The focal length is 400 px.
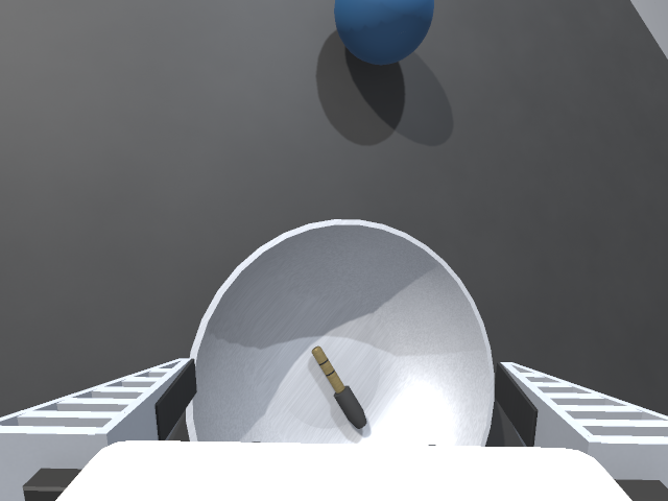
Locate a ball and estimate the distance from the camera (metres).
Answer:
(383, 27), 0.249 metres

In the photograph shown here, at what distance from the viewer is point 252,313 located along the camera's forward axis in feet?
0.731

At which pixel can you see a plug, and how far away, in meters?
[341, 390], 0.235 meters

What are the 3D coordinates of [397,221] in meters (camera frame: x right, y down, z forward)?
(0.045, -0.020, 0.284)

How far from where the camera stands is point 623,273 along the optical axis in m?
0.351

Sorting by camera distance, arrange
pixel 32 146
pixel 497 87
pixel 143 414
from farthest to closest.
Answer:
1. pixel 497 87
2. pixel 32 146
3. pixel 143 414

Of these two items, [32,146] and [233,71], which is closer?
[32,146]

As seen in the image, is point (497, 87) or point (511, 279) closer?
point (511, 279)

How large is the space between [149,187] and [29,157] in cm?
6.0

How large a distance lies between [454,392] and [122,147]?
0.797 ft

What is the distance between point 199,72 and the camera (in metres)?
0.255

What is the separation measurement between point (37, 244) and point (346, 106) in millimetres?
207

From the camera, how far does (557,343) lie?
31.2cm

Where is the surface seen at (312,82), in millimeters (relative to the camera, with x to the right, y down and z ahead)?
(-15, -118, 282)

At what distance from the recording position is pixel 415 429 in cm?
24.2

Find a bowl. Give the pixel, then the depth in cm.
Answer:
(365, 333), 25.7 cm

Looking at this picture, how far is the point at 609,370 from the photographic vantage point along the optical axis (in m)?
0.325

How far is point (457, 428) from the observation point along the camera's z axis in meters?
0.232

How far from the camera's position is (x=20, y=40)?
0.735 feet

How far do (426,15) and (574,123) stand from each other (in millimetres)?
198
